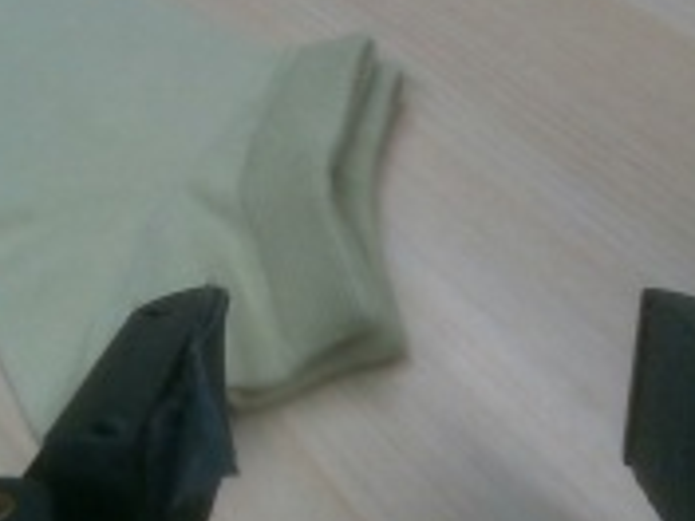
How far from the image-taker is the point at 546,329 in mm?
152

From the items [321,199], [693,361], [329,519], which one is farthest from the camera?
[321,199]

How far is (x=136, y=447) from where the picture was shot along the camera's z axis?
2.75 inches

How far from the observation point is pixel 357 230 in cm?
16.6

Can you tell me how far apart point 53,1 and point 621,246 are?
0.15 m

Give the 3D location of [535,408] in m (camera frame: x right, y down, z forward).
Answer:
(0.032, 0.025, 0.145)

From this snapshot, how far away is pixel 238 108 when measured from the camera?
0.620 ft

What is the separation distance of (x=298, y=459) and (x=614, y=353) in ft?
0.19

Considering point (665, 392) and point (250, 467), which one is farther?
point (250, 467)

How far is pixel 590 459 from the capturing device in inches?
5.50

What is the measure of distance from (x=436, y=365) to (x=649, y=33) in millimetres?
89

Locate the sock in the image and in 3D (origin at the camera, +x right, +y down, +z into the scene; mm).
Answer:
(49, 132), at (-67, -29, 193)

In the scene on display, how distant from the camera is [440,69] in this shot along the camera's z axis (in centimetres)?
18.7

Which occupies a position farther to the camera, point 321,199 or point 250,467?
point 321,199

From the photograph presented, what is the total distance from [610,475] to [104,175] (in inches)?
4.65

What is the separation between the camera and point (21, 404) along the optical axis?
15.9cm

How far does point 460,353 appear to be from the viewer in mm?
152

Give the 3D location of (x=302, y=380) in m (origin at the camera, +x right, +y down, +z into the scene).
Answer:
(-0.008, 0.022, 0.152)
